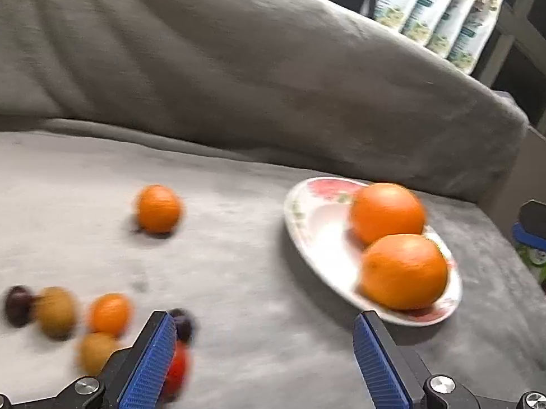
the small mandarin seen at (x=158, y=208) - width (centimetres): 3.5
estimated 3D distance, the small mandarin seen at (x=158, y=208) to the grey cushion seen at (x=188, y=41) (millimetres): 162
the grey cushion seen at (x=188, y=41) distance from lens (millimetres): 278
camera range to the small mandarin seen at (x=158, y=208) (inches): 9.4
